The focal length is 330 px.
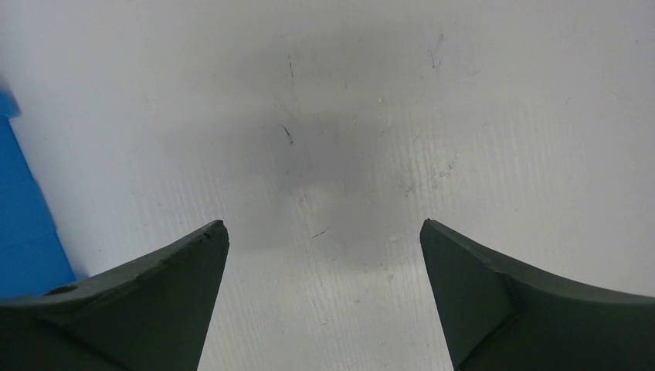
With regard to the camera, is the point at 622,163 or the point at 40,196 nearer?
the point at 622,163

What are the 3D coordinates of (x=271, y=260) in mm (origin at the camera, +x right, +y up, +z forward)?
(-39, -49, 231)

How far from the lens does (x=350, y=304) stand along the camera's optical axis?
0.232 m

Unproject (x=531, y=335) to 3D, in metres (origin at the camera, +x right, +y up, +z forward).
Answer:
(0.043, -0.031, 0.070)

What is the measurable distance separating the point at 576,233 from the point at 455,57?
0.139m

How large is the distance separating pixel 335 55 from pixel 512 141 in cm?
12.5

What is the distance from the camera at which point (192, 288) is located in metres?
0.111

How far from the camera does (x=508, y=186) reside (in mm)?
213

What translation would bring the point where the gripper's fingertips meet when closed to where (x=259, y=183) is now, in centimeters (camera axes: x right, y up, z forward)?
(-4.4, 2.2, 7.4)

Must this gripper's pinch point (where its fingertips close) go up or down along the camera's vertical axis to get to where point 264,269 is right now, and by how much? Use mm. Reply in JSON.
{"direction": "down", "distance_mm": 38}

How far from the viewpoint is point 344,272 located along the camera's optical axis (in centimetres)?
22.9

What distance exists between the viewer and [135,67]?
0.716 ft

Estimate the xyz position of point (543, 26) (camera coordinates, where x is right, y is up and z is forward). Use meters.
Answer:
(0.131, 0.099, 0.199)

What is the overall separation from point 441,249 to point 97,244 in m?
0.238

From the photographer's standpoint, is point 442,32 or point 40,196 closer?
point 442,32

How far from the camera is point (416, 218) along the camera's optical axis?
0.220 meters

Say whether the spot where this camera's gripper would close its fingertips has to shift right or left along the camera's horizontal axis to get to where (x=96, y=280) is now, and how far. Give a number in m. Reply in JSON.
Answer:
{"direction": "left", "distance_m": 0.059}

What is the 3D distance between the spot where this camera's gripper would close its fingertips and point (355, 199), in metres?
0.075

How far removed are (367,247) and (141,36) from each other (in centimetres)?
20.4

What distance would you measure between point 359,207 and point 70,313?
0.176 metres

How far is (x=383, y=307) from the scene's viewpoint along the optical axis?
0.757 feet

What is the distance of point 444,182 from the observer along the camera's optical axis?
0.708 ft

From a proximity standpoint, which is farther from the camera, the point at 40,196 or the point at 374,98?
the point at 40,196

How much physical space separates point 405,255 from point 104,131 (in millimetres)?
222

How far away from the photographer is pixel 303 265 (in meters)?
0.230
